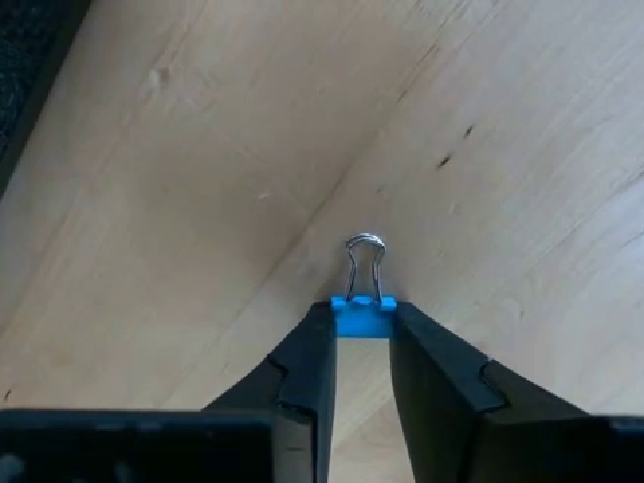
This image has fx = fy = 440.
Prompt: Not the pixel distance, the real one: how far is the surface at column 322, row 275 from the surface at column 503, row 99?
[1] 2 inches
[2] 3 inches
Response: 1

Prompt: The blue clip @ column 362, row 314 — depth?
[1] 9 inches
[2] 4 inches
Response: 2

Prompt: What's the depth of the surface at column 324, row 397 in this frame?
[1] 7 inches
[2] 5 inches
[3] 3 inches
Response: 3

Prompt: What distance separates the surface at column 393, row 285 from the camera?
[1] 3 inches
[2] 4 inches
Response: 2

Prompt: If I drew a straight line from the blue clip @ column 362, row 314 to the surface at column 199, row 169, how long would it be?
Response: 2 inches

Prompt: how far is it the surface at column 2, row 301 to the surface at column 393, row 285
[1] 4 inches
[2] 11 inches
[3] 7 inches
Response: 1

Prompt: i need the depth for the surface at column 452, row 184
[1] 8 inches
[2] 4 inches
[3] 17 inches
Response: 2

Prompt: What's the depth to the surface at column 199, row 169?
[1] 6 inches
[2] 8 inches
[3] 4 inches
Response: 3

